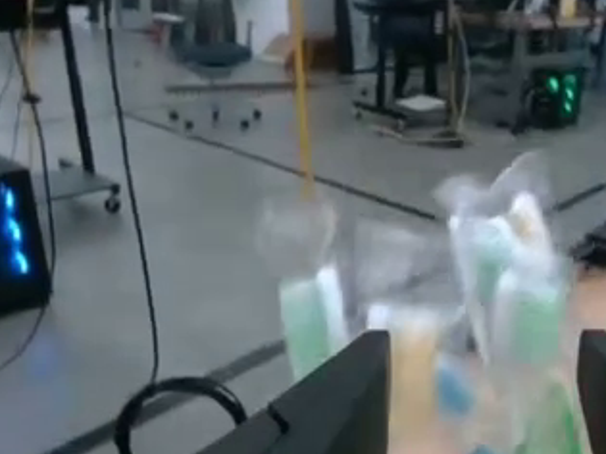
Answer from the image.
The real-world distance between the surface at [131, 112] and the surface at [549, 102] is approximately 10.0 feet.
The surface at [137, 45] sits 17.8 feet from the camera.
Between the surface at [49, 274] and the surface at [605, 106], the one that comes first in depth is the surface at [49, 274].
